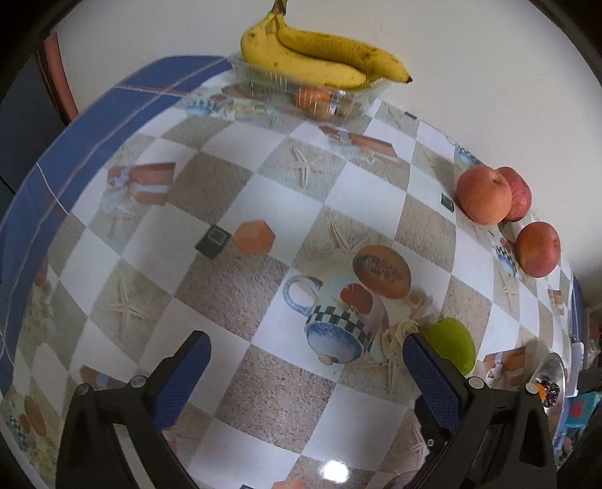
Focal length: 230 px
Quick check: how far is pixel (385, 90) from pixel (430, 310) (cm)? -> 31.6 cm
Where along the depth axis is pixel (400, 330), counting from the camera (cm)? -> 16.3 cm
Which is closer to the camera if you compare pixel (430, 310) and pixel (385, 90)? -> Pixel (430, 310)
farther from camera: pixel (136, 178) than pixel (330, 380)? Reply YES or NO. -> YES
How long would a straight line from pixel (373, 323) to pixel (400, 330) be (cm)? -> 2.5 cm
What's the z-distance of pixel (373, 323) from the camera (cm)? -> 16.2 cm
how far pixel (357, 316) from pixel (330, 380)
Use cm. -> 5.0 cm
